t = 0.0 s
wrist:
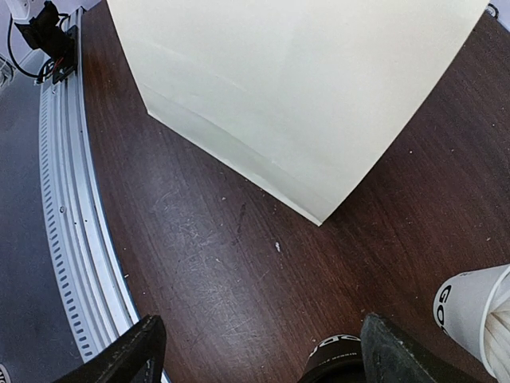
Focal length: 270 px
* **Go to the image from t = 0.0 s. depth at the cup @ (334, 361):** 13.2 centimeters.
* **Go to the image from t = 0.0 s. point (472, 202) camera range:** 23.0 centimeters.
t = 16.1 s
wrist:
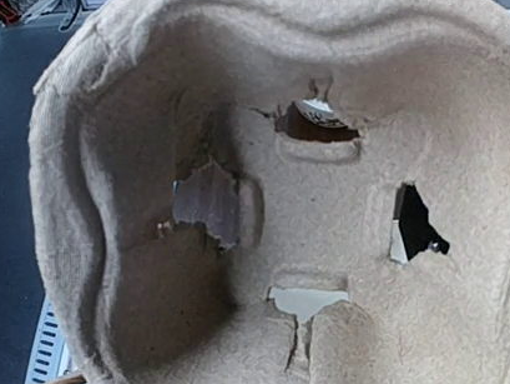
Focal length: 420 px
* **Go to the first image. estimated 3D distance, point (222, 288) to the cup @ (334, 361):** 15.3 centimeters.
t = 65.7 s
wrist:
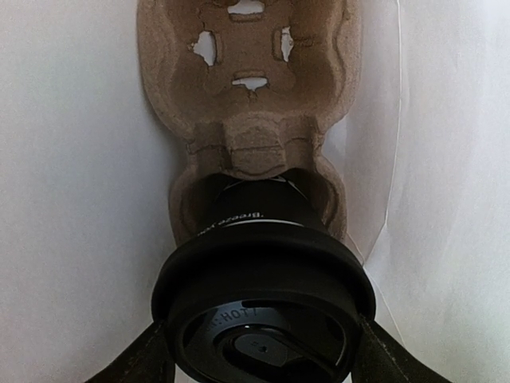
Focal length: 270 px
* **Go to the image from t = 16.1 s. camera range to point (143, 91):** 7.8 centimeters.
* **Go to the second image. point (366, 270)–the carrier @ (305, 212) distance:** 2.1 centimeters.
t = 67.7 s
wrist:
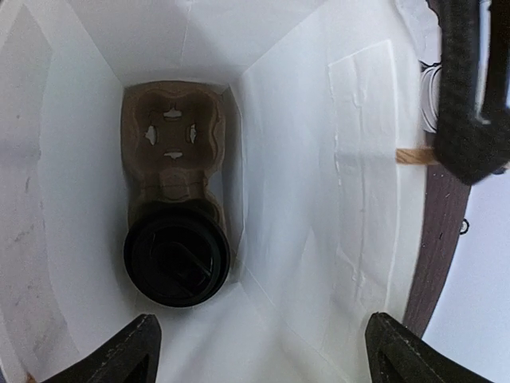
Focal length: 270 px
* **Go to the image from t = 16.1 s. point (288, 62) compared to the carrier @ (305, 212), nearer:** Point (288, 62).
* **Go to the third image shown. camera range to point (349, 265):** 8.2 centimeters.
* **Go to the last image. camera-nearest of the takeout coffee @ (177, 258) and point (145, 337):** Point (145, 337).
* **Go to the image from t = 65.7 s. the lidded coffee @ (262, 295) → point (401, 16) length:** 19.3 centimeters.
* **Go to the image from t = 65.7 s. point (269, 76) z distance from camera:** 15.4 centimeters.
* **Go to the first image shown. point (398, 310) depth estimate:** 22.1 centimeters.
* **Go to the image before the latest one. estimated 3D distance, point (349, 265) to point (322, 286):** 1.4 centimeters.
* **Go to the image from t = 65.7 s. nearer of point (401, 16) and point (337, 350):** Point (337, 350).
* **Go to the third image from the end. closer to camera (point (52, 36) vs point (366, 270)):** Point (366, 270).
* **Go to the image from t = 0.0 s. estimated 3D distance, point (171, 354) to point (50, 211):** 28.6 centimeters.
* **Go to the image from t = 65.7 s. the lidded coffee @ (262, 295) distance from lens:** 6.9 centimeters.
